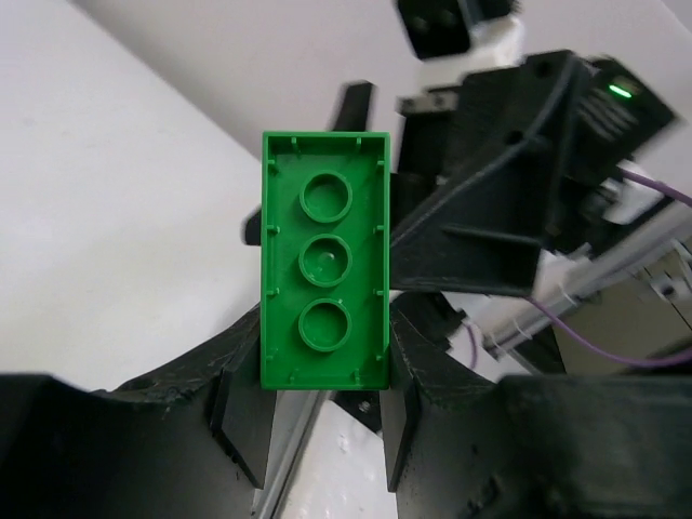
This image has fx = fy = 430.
the green block seen at column 325, row 178 physical width: 0.034 m
depth of the green block seen at column 325, row 178: 0.112 m
the green block seen at column 325, row 178 length: 0.067 m
